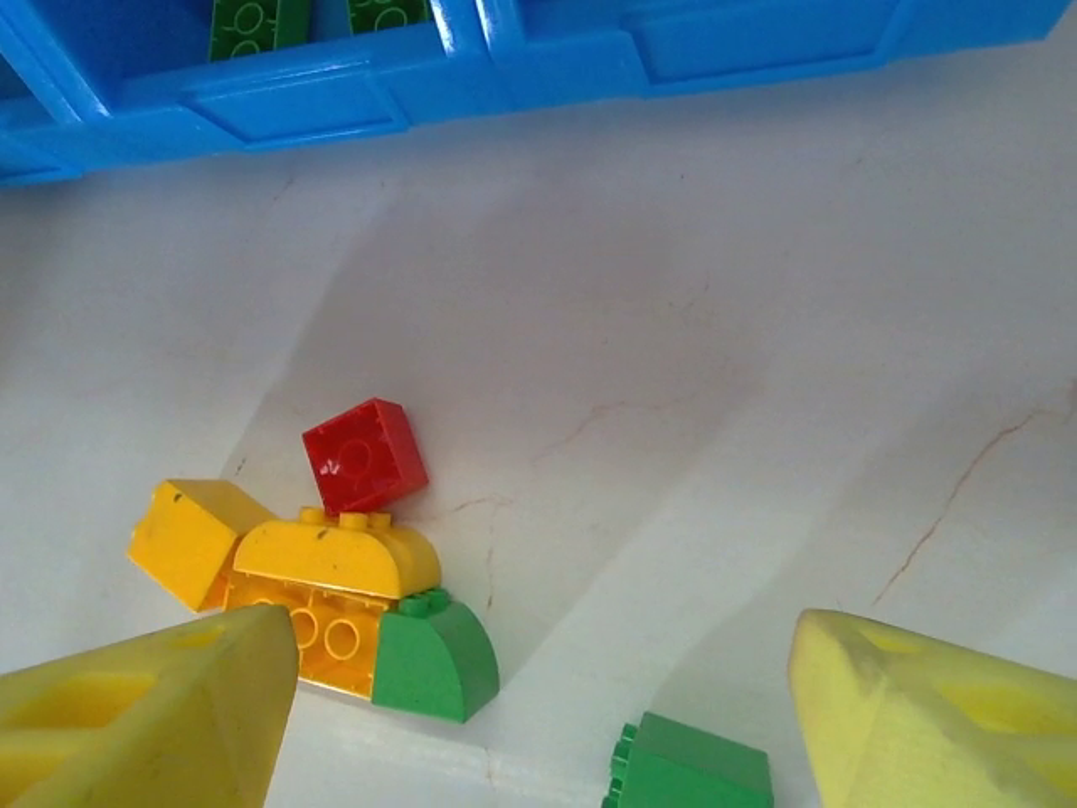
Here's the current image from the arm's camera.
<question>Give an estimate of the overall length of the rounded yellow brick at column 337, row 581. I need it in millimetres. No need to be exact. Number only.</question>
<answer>66</answer>
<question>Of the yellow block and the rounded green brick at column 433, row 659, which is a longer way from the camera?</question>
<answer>yellow block</answer>
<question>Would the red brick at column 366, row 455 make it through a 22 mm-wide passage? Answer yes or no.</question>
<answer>no</answer>
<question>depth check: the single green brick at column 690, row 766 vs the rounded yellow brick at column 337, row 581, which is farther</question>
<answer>rounded yellow brick</answer>
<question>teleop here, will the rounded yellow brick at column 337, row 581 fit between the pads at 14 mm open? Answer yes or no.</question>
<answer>no</answer>
